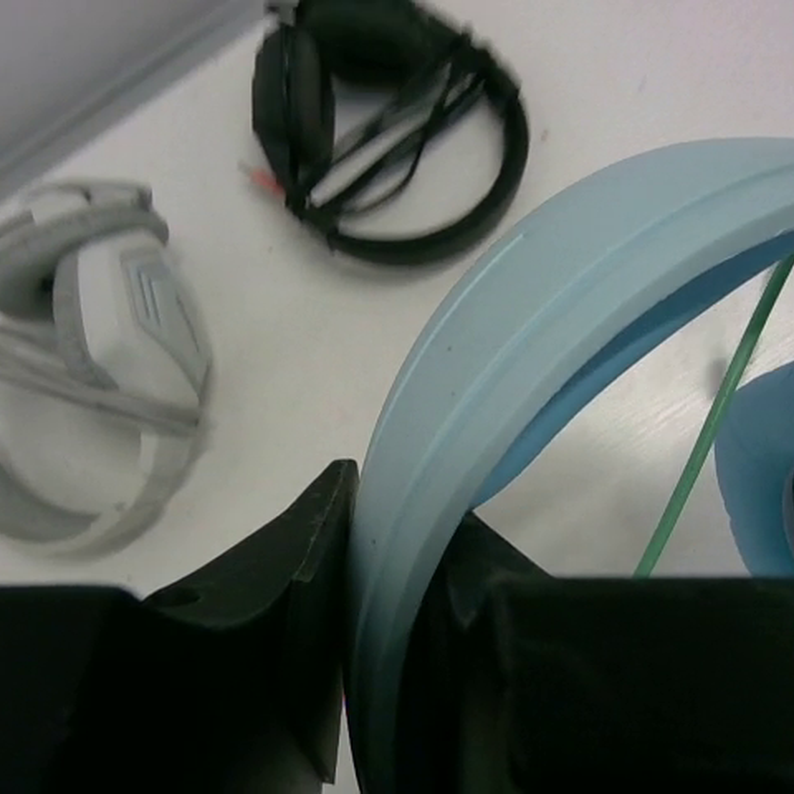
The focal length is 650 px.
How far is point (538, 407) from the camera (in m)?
0.081
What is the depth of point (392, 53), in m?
0.395
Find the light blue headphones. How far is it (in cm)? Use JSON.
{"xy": [652, 239], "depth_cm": 8.2}
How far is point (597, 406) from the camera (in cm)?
38.4
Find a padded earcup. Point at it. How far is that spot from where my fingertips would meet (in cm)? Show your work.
Where the fingertips would meet: pixel (387, 477), depth ~ 14.9 cm
Padded earcup: pixel (71, 346), depth ~ 35.3 cm
Ahead = object depth - fingertip depth = 35.3 - 14.9 = 20.4 cm
Right of the fingertips ~ -18.2 cm
Down from the fingertips ~ -4.9 cm
Straight-line distance = sqrt(ahead**2 + right**2 + down**2) = sqrt(20.4**2 + (-18.2)**2 + (-4.9)**2) = 27.8 cm
